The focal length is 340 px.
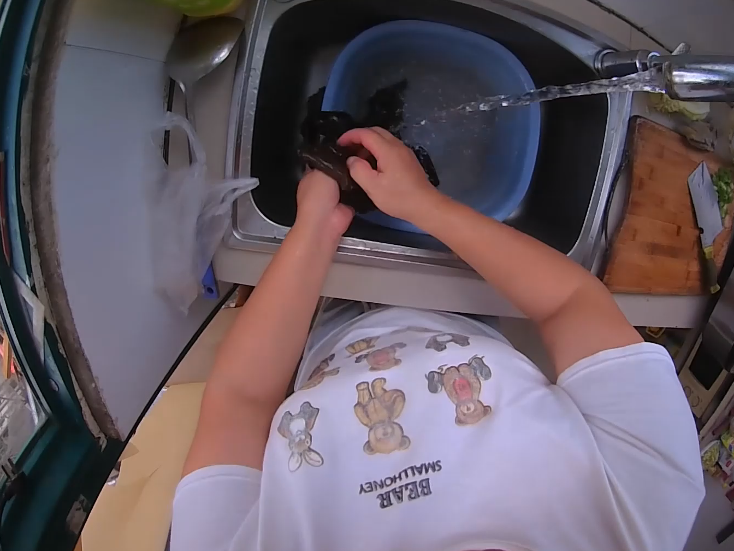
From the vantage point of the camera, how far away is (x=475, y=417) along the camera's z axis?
0.733 ft

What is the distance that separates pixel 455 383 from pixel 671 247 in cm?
48.4

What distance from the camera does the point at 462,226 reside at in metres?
0.334

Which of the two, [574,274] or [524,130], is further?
[524,130]

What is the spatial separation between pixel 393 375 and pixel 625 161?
0.424 m

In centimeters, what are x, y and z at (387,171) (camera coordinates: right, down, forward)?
(2.0, -10.6, 33.4)

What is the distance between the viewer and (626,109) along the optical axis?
32.4cm

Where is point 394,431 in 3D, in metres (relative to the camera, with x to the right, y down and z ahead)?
(0.018, 0.112, 0.223)

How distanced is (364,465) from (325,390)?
78 mm

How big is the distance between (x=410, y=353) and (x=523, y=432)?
120 millimetres

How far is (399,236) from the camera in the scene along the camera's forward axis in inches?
18.15

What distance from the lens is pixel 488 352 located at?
0.263m

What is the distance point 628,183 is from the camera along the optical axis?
14.42 inches

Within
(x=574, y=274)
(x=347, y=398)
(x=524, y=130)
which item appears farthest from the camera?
(x=524, y=130)

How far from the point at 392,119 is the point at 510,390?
0.435 m

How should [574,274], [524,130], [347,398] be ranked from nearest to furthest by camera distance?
1. [347,398]
2. [574,274]
3. [524,130]

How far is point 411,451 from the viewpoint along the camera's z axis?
21.0 cm

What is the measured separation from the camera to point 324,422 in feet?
0.784

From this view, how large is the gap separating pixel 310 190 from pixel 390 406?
23.8 cm

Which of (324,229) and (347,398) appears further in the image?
(324,229)

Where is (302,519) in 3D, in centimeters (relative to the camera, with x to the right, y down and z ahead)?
(-4.5, 15.6, 17.1)

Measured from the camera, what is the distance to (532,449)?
0.181 m
